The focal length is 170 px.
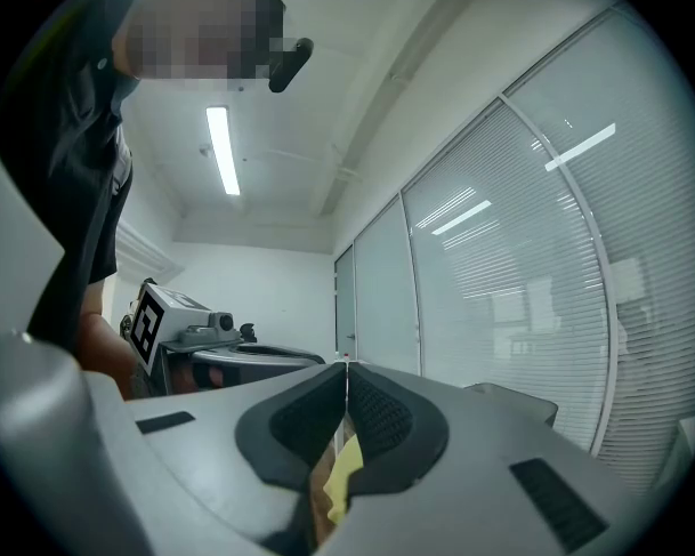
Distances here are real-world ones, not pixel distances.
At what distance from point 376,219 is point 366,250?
37.9cm

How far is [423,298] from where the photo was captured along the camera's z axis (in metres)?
1.187

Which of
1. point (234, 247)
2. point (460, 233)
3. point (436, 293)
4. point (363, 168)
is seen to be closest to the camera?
point (460, 233)

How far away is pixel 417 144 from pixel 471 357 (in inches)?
65.81

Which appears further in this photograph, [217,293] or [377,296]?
[217,293]

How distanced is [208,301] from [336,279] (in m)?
2.241

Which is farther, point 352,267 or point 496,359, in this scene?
point 352,267

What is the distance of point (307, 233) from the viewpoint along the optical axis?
327.3 cm

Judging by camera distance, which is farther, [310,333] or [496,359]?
[310,333]

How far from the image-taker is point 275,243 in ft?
9.838

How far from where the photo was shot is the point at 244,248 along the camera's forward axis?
277.6 cm

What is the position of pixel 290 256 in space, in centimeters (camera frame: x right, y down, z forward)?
(-103.7, -39.4, 304.1)

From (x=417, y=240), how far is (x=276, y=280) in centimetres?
238.2

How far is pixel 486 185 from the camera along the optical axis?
0.735m

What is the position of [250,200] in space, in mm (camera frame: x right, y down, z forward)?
(-1817, -1457, 2833)

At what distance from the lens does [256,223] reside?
2.952 m

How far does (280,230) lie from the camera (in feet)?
10.142

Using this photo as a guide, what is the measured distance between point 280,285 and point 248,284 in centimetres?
54.1

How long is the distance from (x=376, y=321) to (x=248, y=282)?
7.220ft

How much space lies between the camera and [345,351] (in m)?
2.478

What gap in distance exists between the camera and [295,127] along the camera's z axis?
5.676ft

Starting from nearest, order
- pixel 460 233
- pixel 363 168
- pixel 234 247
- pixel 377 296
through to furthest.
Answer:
pixel 460 233, pixel 377 296, pixel 363 168, pixel 234 247

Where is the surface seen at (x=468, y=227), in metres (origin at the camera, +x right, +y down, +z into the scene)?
(0.706, -0.293, 0.870)
